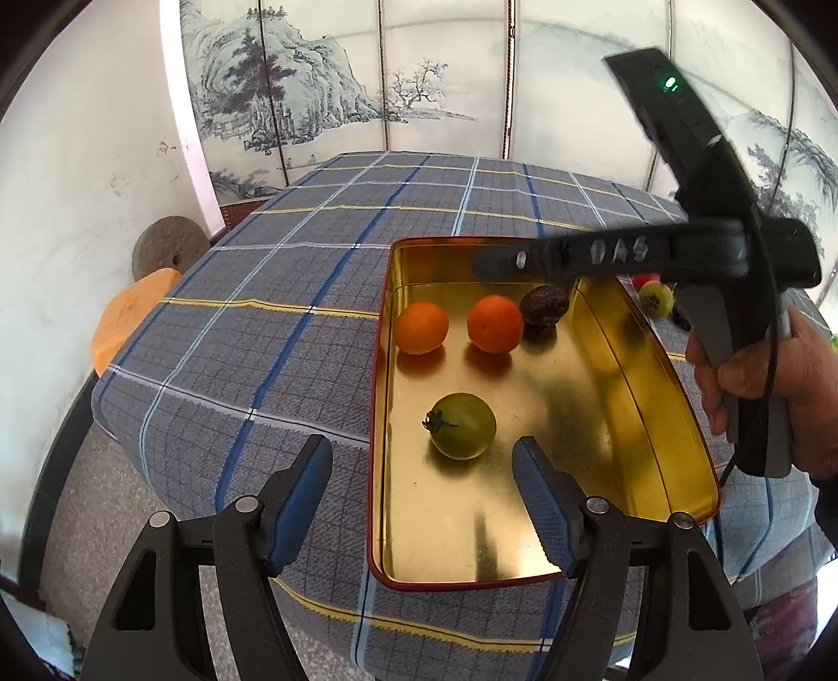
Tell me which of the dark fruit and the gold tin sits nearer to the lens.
The gold tin
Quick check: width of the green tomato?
Approx. 1.4 inches
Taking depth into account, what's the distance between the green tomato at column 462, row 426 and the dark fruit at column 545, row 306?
Approx. 4.8 inches
